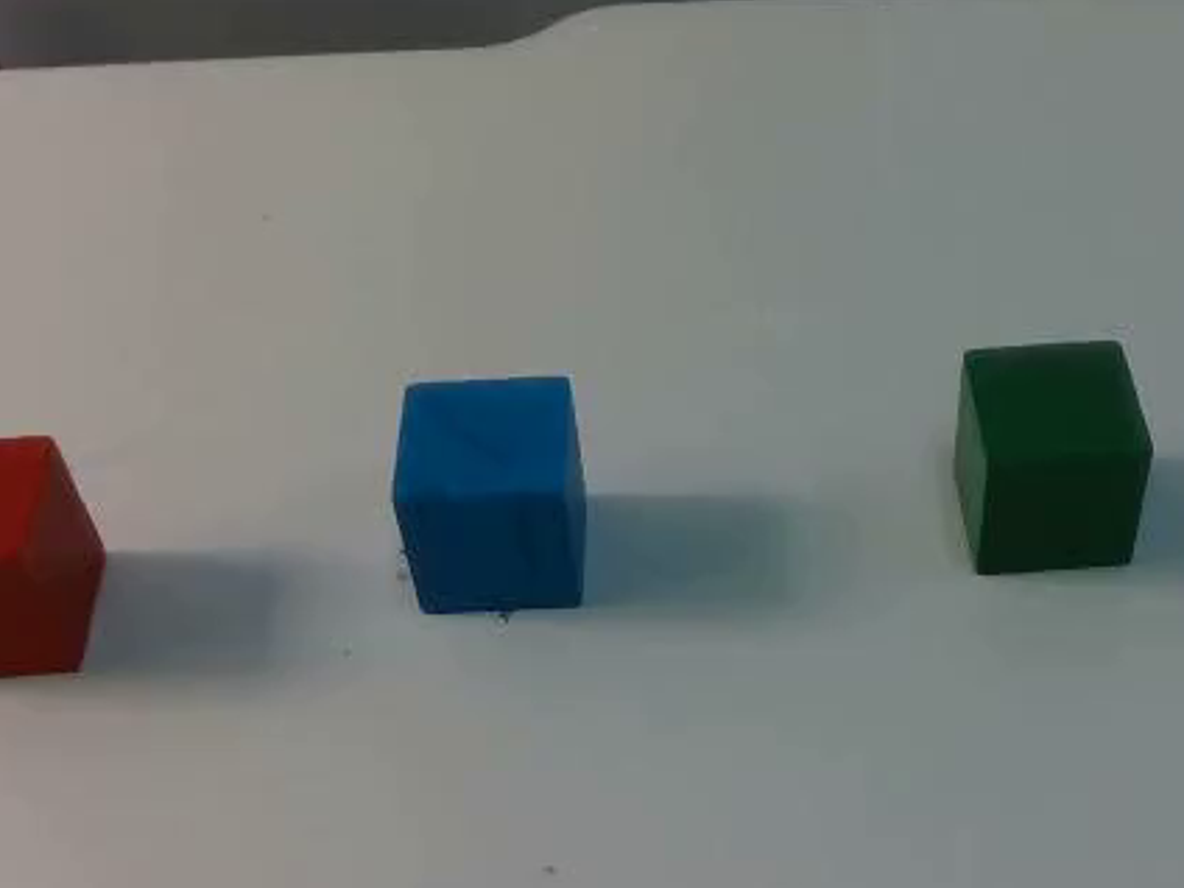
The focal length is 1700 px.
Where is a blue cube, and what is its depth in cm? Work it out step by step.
Location: (490, 495)
Edges: (490, 381), (490, 610)
Size in pixels = 610 - 381 = 229 px
Actual size ≈ 6.9 cm
Distance = focal length · actual size / size in pixels = 1700 · 6.9 / 229 = 51.2 cm
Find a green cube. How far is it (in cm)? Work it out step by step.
Location: (1054, 456)
Edges: (1046, 346), (1060, 569)
Size in pixels = √((1060 - 1046)² + (569 - 346)²) = 223 px
Actual size ≈ 6.8 cm
Distance = focal length · actual size / size in pixels = 1700 · 6.8 / 223 = 51.8 cm
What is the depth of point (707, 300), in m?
0.61
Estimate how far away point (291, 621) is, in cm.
51.8
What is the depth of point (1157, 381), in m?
0.58
